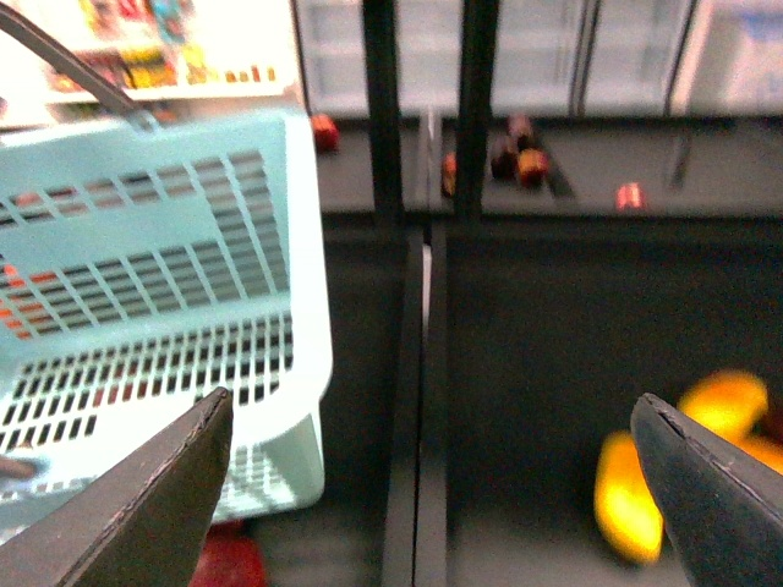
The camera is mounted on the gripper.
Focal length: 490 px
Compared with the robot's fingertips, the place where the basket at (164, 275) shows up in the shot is higher.
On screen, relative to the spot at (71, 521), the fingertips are higher.
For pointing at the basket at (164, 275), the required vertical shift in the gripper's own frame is down.
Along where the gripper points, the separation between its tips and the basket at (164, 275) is 33.8 centimetres.
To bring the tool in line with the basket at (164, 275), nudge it left.
